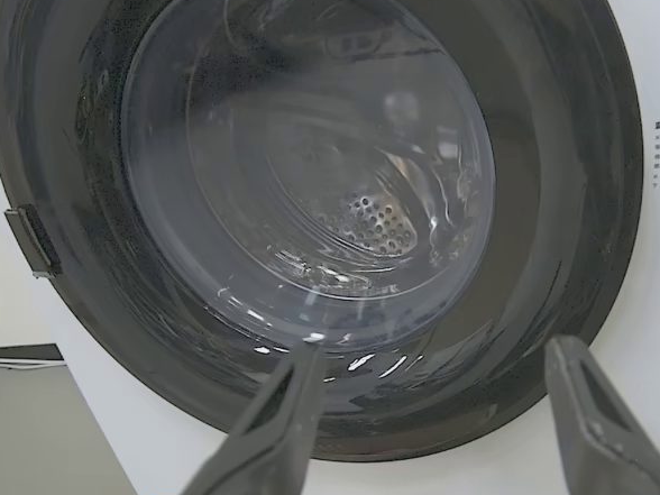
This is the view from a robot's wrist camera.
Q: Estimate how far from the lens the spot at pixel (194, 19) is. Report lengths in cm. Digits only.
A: 41.4
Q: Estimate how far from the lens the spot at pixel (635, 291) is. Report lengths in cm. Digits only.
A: 35.8
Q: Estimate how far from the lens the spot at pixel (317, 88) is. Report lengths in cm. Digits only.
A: 43.2
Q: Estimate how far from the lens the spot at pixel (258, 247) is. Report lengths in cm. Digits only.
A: 50.8
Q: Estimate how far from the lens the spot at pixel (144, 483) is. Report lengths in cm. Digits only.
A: 62.5
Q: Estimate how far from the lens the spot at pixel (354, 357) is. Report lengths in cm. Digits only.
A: 45.2
